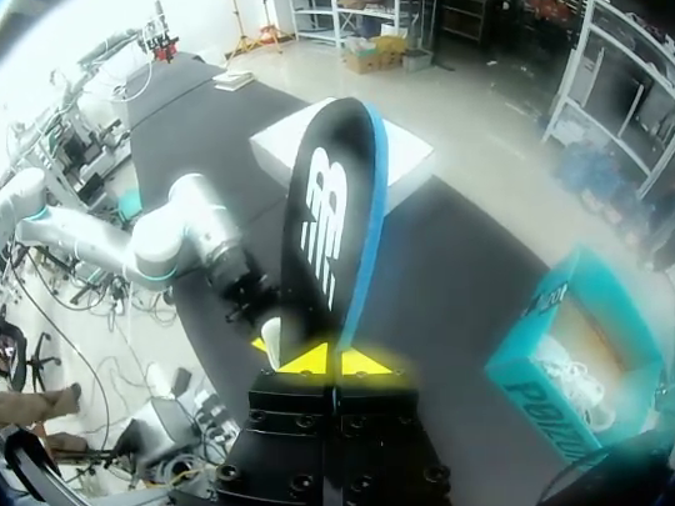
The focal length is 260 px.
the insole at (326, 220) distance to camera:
127 millimeters
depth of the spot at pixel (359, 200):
100 millimeters
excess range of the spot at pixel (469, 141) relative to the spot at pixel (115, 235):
1474 millimeters
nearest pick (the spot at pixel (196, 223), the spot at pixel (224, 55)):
The spot at pixel (196, 223)
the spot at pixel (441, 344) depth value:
437 millimeters
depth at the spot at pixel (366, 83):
2474 millimeters
